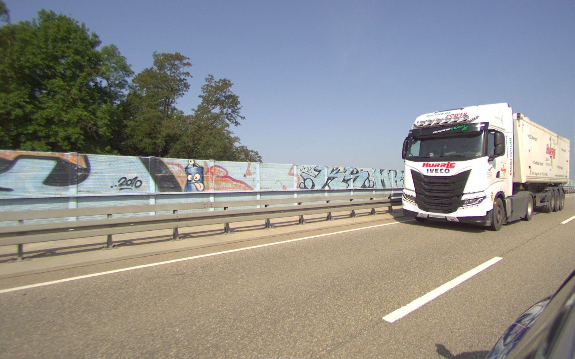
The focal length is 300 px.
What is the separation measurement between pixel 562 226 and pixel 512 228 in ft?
6.77

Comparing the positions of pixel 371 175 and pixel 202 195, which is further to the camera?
pixel 371 175

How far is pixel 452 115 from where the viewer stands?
9.33m

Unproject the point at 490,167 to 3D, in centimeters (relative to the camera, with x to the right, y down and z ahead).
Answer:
(584, -24, 838)

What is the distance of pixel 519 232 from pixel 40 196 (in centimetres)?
1282

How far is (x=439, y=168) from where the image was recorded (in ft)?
30.0

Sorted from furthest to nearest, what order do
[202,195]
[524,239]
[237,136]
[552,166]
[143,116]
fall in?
[237,136], [143,116], [552,166], [202,195], [524,239]

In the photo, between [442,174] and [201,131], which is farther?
[201,131]

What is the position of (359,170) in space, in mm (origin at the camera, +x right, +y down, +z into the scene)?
(4115, -316, 16068)

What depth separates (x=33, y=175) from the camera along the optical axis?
738cm

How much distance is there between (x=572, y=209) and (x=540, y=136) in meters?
6.91

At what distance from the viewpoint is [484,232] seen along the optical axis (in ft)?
27.4

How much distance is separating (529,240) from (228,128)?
25.4 metres

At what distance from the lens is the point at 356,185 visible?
623 inches

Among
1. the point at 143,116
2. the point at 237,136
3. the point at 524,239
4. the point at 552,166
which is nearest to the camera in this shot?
the point at 524,239

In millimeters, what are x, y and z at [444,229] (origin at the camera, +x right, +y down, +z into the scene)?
(4741, 1525, 8740)

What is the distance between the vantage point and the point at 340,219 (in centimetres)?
1010

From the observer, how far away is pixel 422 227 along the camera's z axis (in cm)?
916

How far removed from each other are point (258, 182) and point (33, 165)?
6812 mm

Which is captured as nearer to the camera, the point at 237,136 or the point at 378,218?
the point at 378,218

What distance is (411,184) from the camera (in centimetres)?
1004

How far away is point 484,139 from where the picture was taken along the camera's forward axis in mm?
9222

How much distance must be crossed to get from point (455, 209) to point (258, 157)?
25.8 metres
